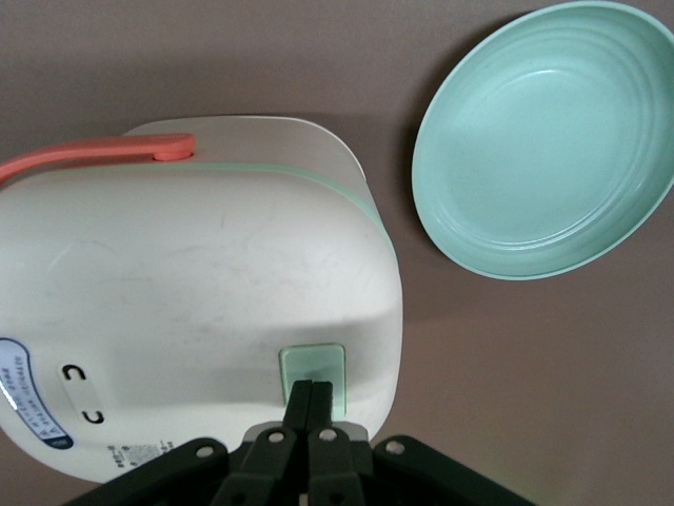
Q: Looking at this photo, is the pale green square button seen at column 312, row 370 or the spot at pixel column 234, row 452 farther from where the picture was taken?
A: The pale green square button seen at column 312, row 370, I'd say.
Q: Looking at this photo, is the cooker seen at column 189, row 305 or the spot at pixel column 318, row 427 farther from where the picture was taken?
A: The cooker seen at column 189, row 305, I'd say.
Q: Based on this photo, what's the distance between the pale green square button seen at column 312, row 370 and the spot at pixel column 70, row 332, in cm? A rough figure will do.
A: About 9 cm apart.
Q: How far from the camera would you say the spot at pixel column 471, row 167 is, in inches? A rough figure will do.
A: Estimated at 12 in.
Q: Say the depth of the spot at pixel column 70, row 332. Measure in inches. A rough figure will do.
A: Around 6 in.
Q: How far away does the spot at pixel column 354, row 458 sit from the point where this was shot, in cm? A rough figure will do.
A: The depth is 10 cm.
